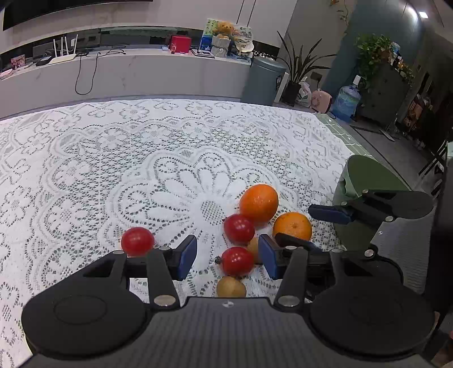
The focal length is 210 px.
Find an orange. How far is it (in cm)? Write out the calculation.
Pixel: (258, 203)
Edges: (249, 219), (270, 186)
Span in pixels = sqrt((270 - 249)**2 + (219 - 186)**2) = 39 px
Real span ~ 4.3 cm
Depth = focal length * real span / span in pixels = 210 * 4.3 / 39 = 23.2 cm
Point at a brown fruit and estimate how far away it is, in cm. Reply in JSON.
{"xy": [228, 286], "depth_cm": 16.7}
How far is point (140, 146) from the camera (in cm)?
30.0
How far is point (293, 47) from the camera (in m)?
1.568
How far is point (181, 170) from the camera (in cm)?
28.2
